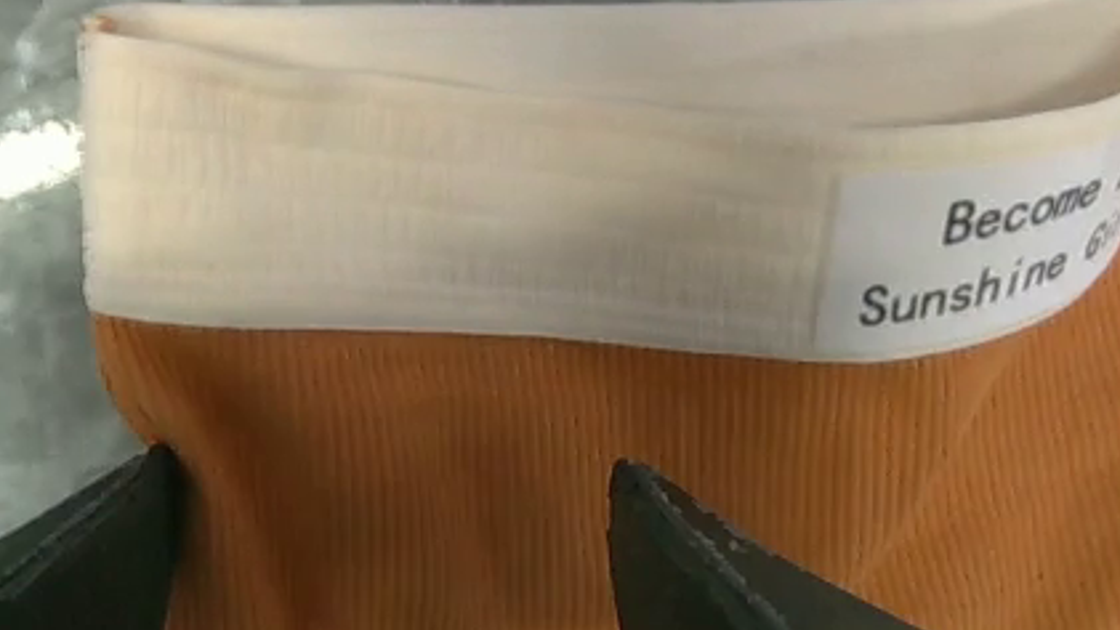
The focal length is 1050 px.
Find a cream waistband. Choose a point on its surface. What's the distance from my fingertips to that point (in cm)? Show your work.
Where the fingertips would meet: pixel (391, 479), depth: about 14.9 cm
Cream waistband: pixel (905, 174), depth: about 14.2 cm
Ahead = object depth - fingertip depth = 14.2 - 14.9 = -0.7 cm
Right of the fingertips: about 7.1 cm
Down from the fingertips: about -4.3 cm
Distance = sqrt(ahead^2 + right^2 + down^2) = sqrt((-0.7)^2 + 7.1^2 + (-4.3)^2) = 8.3 cm
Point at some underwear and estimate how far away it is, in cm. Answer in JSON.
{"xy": [905, 269], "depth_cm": 14.8}
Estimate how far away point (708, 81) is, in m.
0.15
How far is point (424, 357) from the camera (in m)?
0.15
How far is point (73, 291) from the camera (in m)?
0.15
